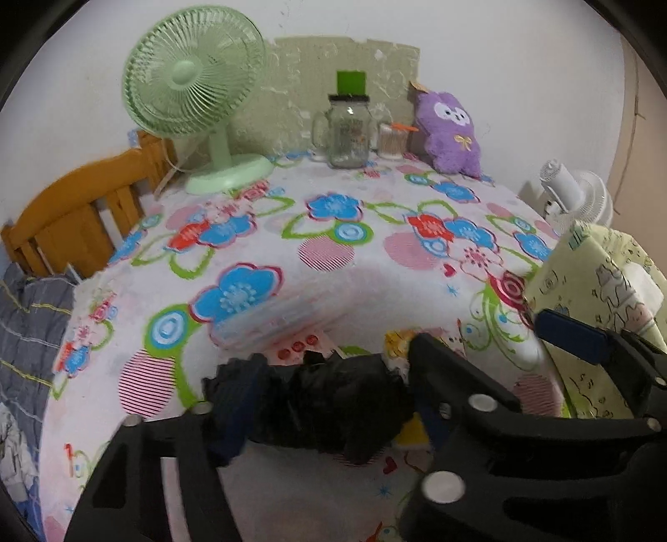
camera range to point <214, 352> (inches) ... 6.5
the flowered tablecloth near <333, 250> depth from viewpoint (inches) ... 9.8
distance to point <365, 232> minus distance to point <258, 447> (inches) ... 5.9
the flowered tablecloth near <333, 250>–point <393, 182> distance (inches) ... 8.4
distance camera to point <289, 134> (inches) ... 18.9
